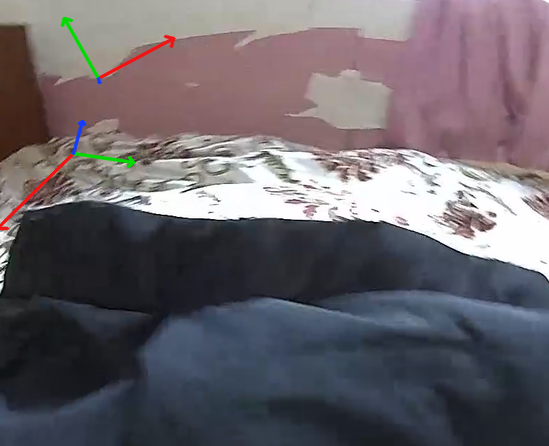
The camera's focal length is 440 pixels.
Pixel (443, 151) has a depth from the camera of 111.6 cm.
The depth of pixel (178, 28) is 118.6 cm.
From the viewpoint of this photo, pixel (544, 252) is 50.3 cm away.
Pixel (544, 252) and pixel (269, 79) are 89.4 cm apart.
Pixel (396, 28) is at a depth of 108.4 cm.
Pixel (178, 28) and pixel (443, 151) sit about 80.4 cm from each other.
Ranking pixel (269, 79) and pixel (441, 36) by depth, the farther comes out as pixel (269, 79).
